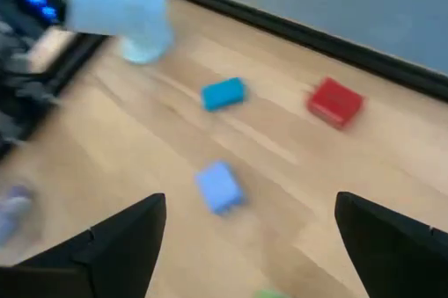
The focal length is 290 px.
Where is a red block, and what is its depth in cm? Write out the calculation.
Position in the image: (335, 102)
Edges: (316, 91), (354, 115)
Size in pixels = sqrt((354 - 316)^2 + (115 - 91)^2) = 45 px
Real size: about 5.6 cm
Depth = focal length * real size / size in pixels = 290 * 5.6 / 45 = 36.1 cm
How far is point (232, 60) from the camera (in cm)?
46.1
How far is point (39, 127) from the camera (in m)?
0.562
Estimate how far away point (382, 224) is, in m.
0.079
